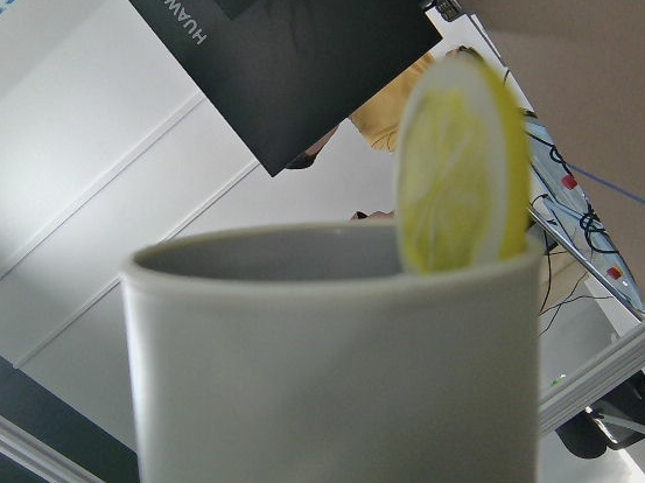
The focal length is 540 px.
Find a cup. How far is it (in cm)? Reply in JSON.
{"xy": [299, 363], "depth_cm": 10.2}
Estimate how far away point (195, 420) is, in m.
0.109
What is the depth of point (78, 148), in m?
2.592
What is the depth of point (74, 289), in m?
2.818
